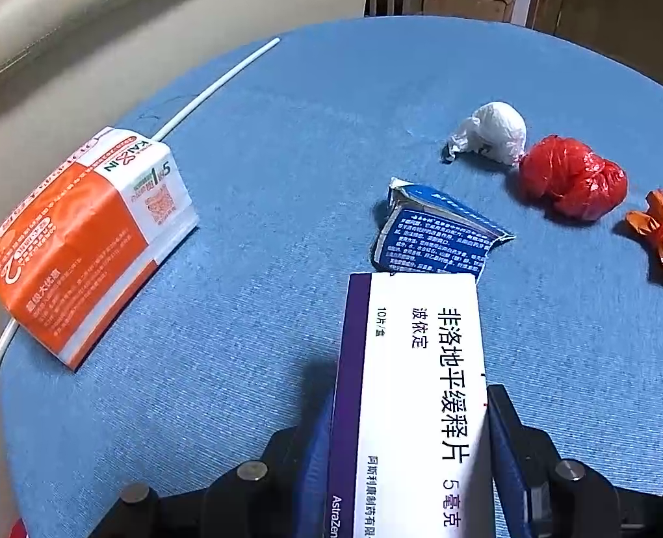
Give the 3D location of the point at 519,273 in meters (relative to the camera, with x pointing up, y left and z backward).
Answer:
(-0.002, -0.112, -0.221)

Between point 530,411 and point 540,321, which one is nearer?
point 530,411

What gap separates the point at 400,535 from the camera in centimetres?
8.3

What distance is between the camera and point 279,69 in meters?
0.44

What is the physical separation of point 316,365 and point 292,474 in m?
0.12

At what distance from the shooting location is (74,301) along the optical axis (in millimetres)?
194

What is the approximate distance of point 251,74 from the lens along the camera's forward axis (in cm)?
43.7

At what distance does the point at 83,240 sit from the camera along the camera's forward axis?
0.617 feet

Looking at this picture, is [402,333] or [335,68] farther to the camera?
[335,68]

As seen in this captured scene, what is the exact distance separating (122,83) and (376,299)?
45.5 cm

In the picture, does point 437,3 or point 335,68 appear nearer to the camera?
point 335,68

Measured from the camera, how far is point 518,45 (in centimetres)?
47.9

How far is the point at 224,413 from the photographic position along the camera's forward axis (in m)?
0.19

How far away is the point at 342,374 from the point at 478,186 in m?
0.21

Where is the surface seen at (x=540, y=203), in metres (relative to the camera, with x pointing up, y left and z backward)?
(0.050, -0.149, -0.257)

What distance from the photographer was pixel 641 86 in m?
0.41

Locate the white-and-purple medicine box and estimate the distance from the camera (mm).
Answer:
(416, 459), 96 mm

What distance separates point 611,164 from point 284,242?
0.23 m
